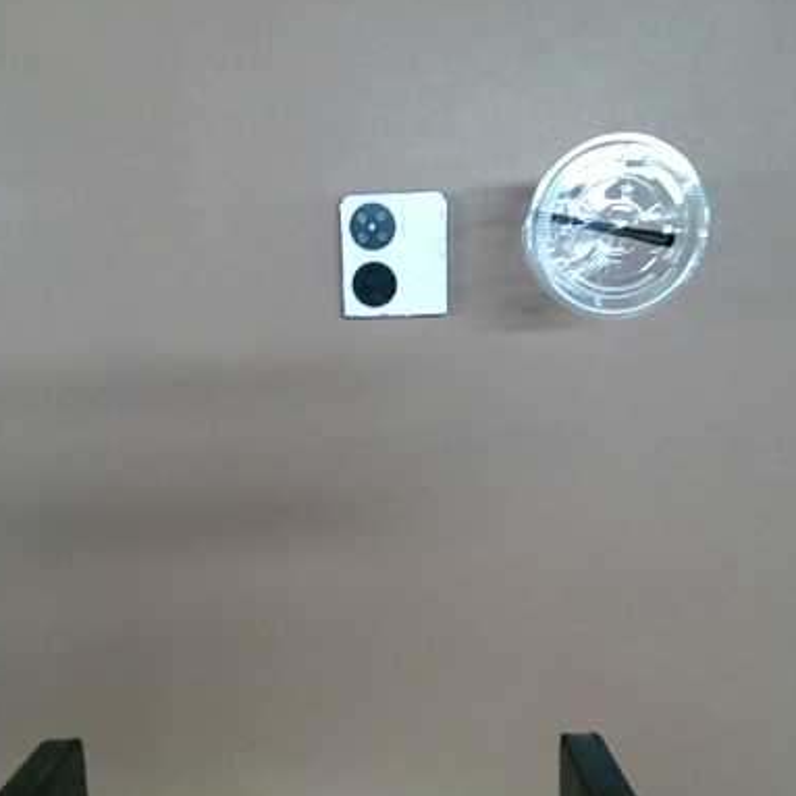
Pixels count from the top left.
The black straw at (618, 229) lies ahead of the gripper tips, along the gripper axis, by 11.2 in.
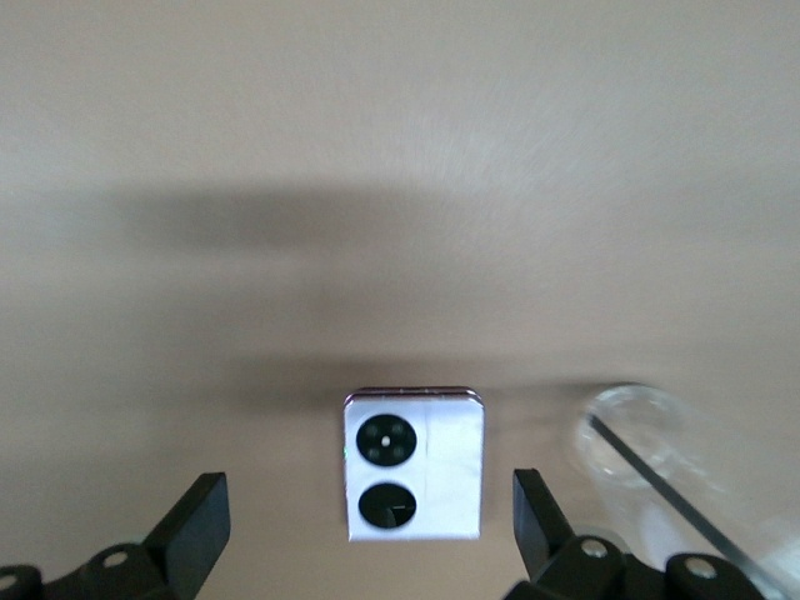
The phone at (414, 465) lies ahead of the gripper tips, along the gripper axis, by 3.5 in.
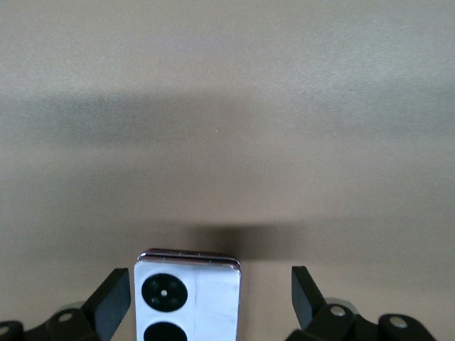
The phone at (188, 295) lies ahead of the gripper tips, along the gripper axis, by 0.7 in.
